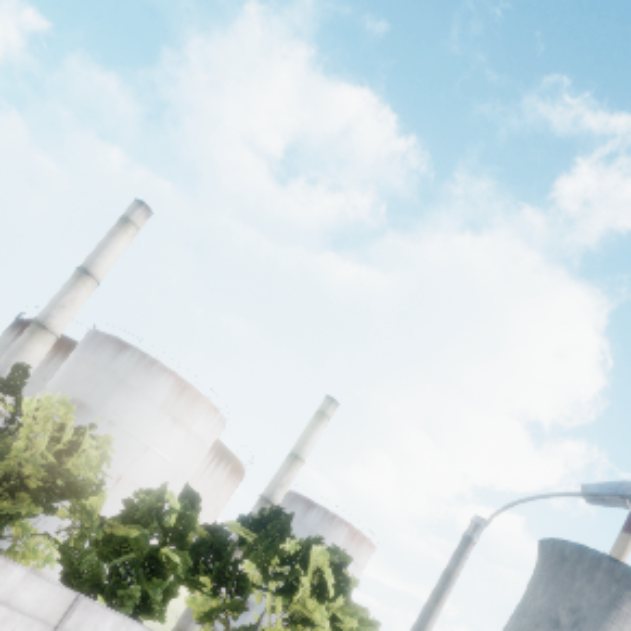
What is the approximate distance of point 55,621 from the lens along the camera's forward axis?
16772 millimetres

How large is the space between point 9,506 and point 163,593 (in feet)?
33.2

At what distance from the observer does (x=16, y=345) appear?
156 feet

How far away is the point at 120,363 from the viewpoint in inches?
2071

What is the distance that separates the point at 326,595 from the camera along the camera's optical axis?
25996mm

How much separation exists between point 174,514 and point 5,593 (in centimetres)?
852

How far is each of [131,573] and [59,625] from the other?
24.6 ft

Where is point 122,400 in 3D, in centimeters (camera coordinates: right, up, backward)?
(-1391, -673, -5140)

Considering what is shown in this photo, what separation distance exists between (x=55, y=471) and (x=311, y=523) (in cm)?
4838

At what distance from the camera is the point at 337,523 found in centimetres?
6581

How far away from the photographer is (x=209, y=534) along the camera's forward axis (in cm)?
2609

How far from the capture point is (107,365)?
173 feet

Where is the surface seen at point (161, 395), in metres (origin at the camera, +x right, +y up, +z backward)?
(-11.29, -6.52, -52.26)

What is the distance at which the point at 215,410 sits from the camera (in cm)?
5535

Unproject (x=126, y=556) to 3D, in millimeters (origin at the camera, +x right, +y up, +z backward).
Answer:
(-6361, -8312, -22854)

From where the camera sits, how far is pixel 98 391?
2031 inches

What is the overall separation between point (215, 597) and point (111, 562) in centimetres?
576
